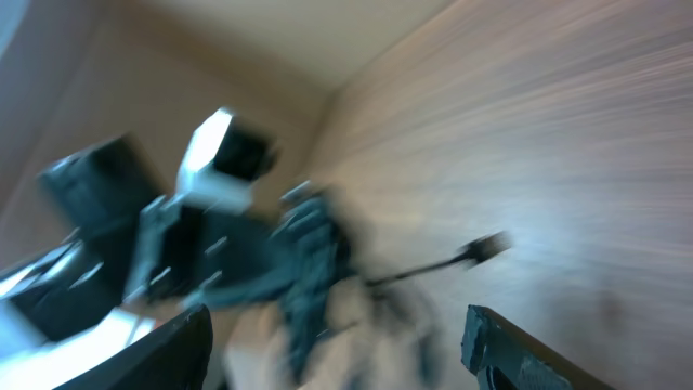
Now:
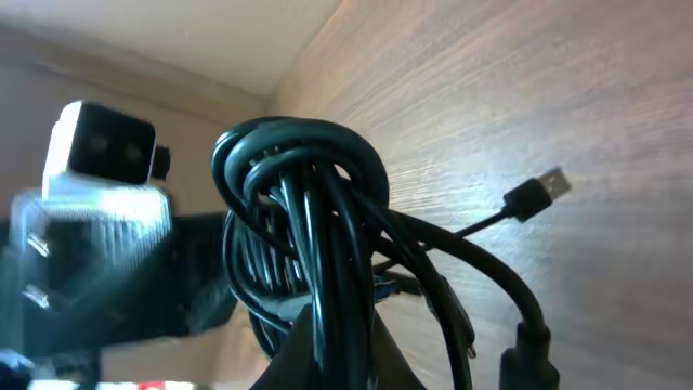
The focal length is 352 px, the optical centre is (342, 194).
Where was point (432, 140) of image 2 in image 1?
[492, 175]
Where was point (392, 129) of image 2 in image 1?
[455, 155]
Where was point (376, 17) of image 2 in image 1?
[461, 44]
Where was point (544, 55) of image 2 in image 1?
[621, 125]
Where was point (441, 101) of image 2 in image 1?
[509, 141]
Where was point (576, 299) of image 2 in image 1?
[599, 354]
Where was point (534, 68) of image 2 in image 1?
[608, 135]
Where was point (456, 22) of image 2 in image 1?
[541, 70]
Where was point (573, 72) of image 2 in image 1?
[646, 148]
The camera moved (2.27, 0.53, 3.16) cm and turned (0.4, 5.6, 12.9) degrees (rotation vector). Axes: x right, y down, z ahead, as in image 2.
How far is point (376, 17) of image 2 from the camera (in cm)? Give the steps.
Same point in image 1: (461, 44)
Lens distortion: small
With the camera's turn undone = (461, 44) rotated by (-0.4, -5.6, -12.9) degrees = (389, 32)
Disparity in y = 32 − 17 = 15 px
Pixels from centre = 32 − 194 = -162 px
Depth = (focal length × move down − pixels from centre × move ahead) / disparity = (352 × 0.53 − (-162) × 3.16) / 15 = (186.56 − (-511.92)) / 15 = 698.48 / 15 = 46.6 cm
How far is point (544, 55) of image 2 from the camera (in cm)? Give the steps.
Same point in image 1: (621, 125)
Lens distortion: small
With the camera's turn undone = (621, 125) rotated by (-0.4, -5.6, -12.9) degrees = (549, 79)
Disparity in y = 79 − 55 = 24 px
Pixels from centre = 79 − 194 = -115 px
Depth = (focal length × move down − pixels from centre × move ahead) / disparity = (352 × 0.53 − (-115) × 3.16) / 24 = (186.56 − (-363.4)) / 24 = 549.96 / 24 = 22.9 cm
